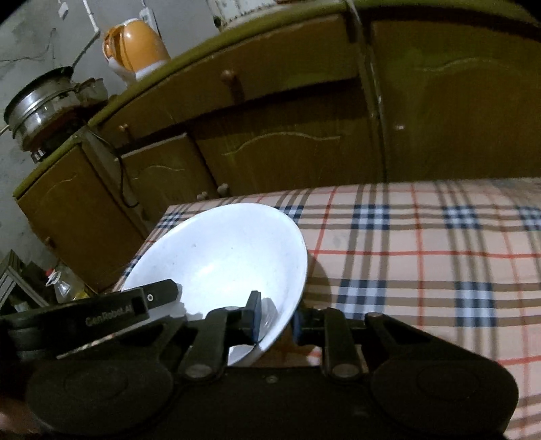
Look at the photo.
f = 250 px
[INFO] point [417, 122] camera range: 316mm
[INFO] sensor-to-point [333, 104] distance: 361mm
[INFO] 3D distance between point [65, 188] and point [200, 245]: 797mm
